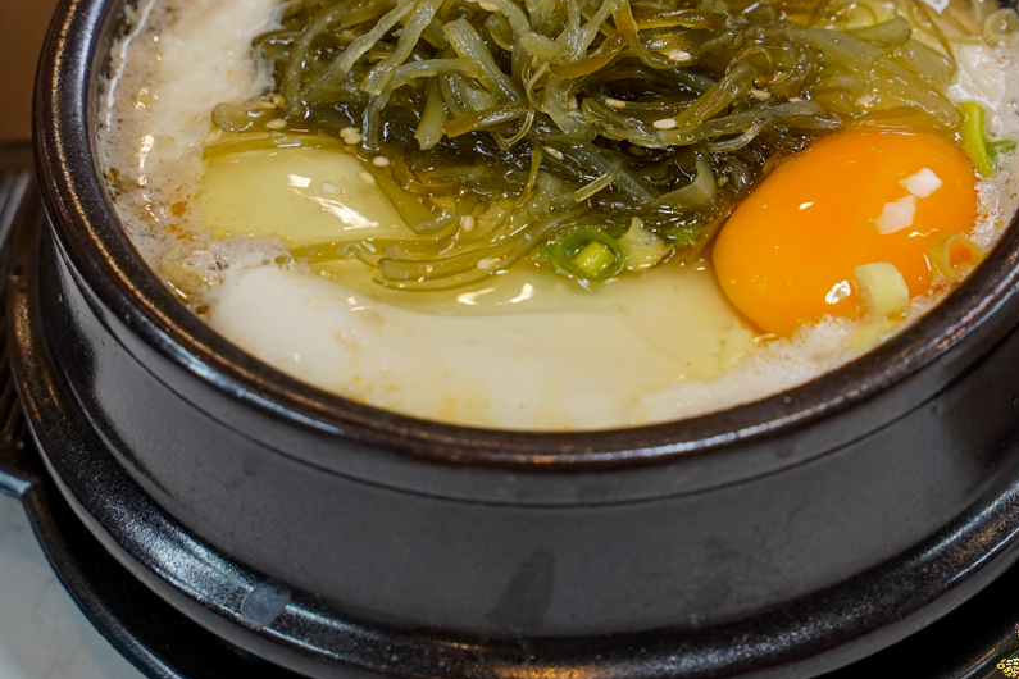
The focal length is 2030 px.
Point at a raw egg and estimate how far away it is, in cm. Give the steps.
Pixel: (846, 226)
Endpoints: (723, 287), (972, 164)
Size in the image = sqrt((972 - 723)^2 + (287 - 164)^2) = 278 px
Physical size: about 4.1 cm
Distance = focal length * physical size / size in the image = 2030 * 4.1 / 278 = 29.9 cm
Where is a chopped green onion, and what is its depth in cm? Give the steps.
Pixel: (586, 254)
Endpoints: (541, 249), (624, 259)
Size in the image = sqrt((624 - 541)^2 + (259 - 249)^2) = 84 px
Physical size: about 1.2 cm
Distance = focal length * physical size / size in the image = 2030 * 1.2 / 84 = 29.0 cm
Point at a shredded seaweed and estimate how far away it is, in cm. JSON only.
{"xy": [606, 55], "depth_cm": 30.4}
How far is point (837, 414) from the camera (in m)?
0.256
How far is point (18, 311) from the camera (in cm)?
31.4
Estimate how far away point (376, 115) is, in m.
0.310
